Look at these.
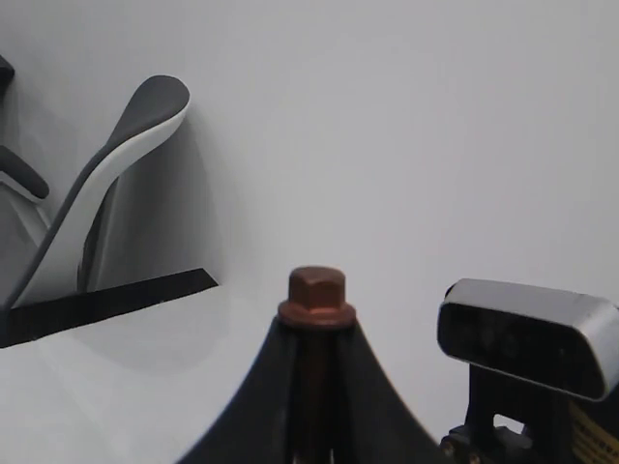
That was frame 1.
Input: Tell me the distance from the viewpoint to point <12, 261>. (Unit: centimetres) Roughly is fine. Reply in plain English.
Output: In this image, the depth of point <12, 261> is roughly 85 cm.
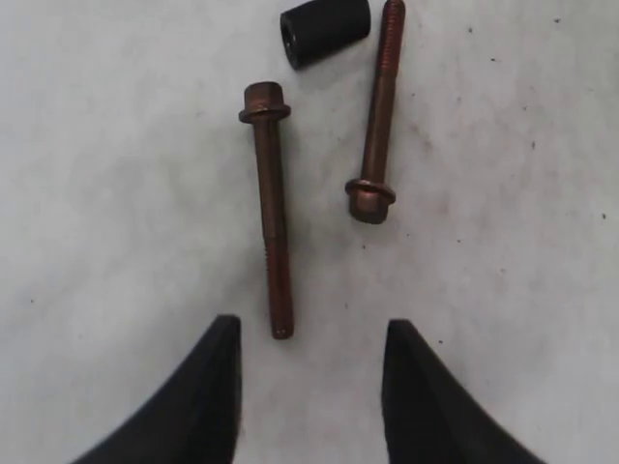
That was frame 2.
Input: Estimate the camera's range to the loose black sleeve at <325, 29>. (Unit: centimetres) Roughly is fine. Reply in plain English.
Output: Measured from the camera, the loose black sleeve at <325, 29> is 15 cm away.
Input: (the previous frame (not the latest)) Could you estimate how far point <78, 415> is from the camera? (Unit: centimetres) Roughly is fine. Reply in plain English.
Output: From where the picture was taken, point <78, 415> is about 44 cm away.
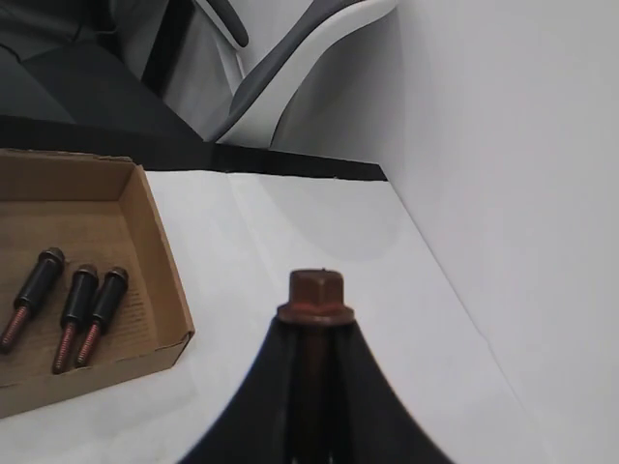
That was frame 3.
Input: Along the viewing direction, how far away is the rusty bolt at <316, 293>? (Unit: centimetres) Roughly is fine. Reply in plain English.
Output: The distance from the camera to the rusty bolt at <316, 293> is 10 cm.
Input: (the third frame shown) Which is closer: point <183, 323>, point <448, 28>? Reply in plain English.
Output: From the camera's viewpoint, the closer of point <183, 323> and point <448, 28> is point <183, 323>.
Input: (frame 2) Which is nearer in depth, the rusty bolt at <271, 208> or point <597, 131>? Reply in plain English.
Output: Depth-wise, of the rusty bolt at <271, 208> and point <597, 131>, the nearer is the rusty bolt at <271, 208>.
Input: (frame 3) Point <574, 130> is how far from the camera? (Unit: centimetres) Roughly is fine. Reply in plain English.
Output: The depth of point <574, 130> is 50 cm.
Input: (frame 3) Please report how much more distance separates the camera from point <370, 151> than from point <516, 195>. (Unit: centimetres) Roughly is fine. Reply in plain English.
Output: Behind point <516, 195>, at a greater camera distance, sits point <370, 151>, by 14 cm.
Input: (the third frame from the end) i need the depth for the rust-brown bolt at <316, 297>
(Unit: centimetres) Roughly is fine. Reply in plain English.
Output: The camera's distance to the rust-brown bolt at <316, 297> comes out to 9 cm.
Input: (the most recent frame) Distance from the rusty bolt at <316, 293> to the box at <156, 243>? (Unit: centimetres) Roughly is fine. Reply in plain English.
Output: The segment joining the box at <156, 243> and the rusty bolt at <316, 293> has a length of 28 cm.
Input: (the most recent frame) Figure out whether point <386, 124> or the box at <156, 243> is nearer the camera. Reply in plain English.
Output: Out of the box at <156, 243> and point <386, 124>, closest to the camera is the box at <156, 243>.
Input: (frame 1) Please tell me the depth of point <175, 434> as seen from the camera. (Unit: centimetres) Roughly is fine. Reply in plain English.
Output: The distance between the lens and point <175, 434> is 46 cm.
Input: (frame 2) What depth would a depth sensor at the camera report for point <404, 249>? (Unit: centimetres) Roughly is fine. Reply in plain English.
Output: The estimated depth of point <404, 249> from the camera is 16 cm.
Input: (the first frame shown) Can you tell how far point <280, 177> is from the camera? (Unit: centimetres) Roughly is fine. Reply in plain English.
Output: The picture puts point <280, 177> at a depth of 66 cm.
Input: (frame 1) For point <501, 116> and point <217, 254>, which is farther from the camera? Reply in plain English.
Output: Of point <501, 116> and point <217, 254>, the one with the larger depth is point <217, 254>.
